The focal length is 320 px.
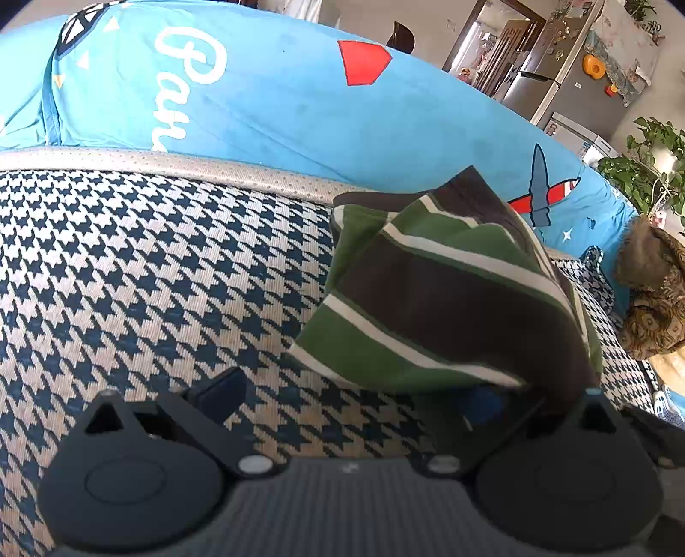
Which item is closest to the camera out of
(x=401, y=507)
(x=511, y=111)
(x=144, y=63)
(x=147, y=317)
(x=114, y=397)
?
(x=401, y=507)

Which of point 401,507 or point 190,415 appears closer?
point 401,507

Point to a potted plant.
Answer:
[650, 171]

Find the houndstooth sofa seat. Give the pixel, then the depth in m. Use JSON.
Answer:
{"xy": [150, 265], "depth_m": 0.188}

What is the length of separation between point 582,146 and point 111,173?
1.773 meters

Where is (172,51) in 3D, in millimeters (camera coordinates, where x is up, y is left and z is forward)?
(238, 172, 205)

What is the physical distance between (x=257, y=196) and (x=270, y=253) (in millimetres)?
79

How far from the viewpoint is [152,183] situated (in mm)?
239

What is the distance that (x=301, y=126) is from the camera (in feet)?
0.947

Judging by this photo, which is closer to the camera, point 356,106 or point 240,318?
point 240,318

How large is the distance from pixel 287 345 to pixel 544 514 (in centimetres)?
17.1

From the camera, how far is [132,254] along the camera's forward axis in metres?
0.187

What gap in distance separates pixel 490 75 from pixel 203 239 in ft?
14.602

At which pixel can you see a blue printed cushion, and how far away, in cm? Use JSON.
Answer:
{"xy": [278, 98], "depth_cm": 26.7}

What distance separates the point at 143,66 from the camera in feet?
0.664

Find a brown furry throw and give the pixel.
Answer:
(655, 291)

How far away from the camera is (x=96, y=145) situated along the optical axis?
22.8cm

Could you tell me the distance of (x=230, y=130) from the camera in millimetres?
273

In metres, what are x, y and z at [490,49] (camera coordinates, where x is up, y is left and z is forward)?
(3.532, -2.033, 3.212)

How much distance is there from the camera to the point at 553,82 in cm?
129.1

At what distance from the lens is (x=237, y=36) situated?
21.9 centimetres
